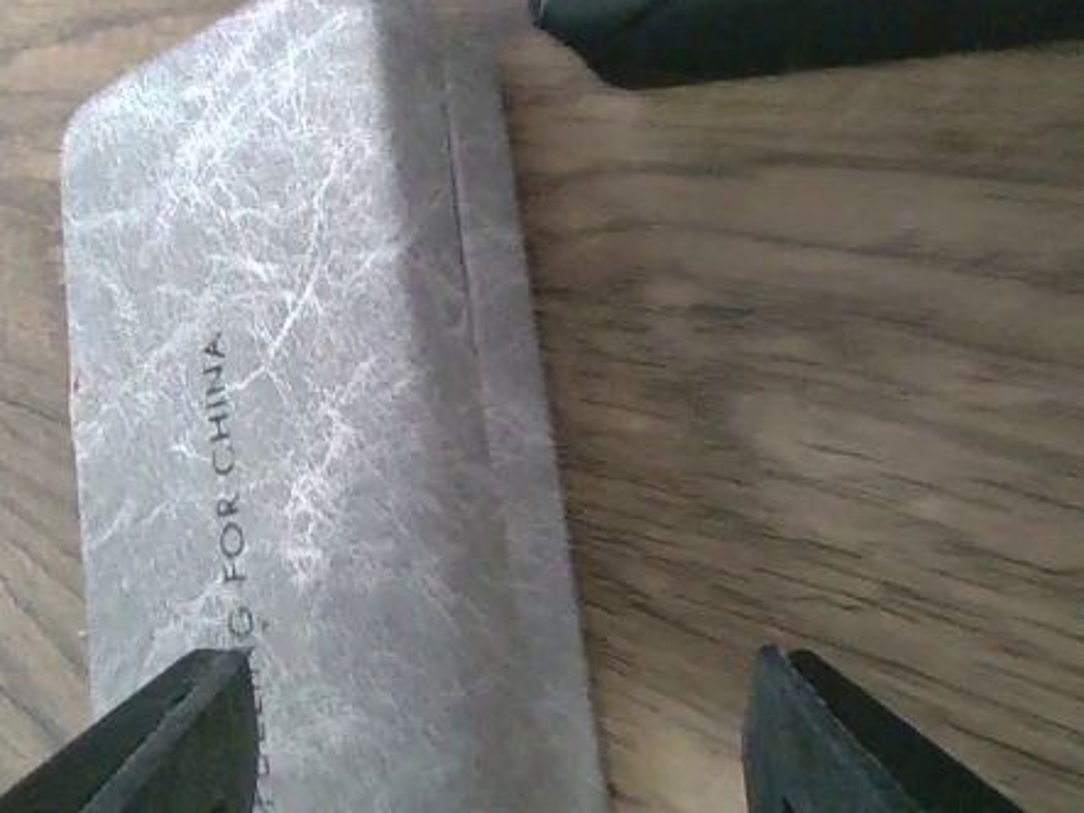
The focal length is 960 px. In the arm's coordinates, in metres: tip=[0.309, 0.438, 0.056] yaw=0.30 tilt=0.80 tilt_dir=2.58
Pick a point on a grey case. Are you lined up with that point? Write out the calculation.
Grey case: at (319, 486)
Where the gripper would land if it went straight down: (658, 654)
Offset right in the image ≈ -0.027 m
Offset up in the image ≈ 0.022 m
Image right, in the arm's axes = (cos(yaw), sin(yaw)) = (cos(0.30), sin(0.30)) = (0.955, 0.296)
Image up, in the arm's axes = (-sin(yaw), cos(yaw)) = (-0.296, 0.955)
Move = offset right × image right + offset up × image up = -0.027 × (0.955, 0.296) + 0.022 × (-0.296, 0.955) = (-0.032, 0.013) m
Goal = tip + move = (0.309, 0.438) + (-0.032, 0.013) = (0.277, 0.451) m
Length of the move = √((-0.032)² + 0.013²) = 0.035 m
Lined up (within 0.02 m)? 0.035 ≥ 0.02, so no
